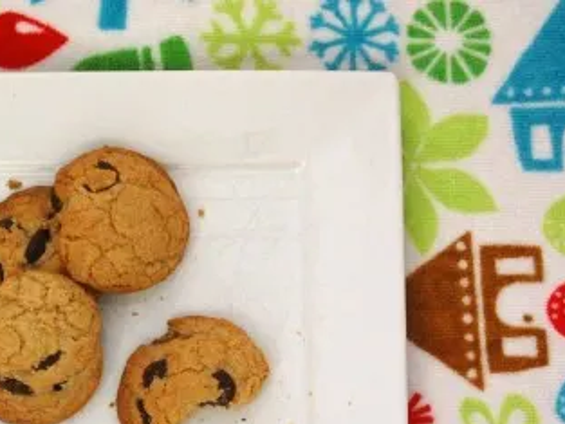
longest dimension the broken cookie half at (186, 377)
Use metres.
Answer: About 0.060 m
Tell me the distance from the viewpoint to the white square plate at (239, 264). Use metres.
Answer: About 0.627 m
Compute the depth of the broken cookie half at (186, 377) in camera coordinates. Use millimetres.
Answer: About 603 mm
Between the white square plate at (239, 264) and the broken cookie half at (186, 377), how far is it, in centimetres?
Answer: About 5.6 cm
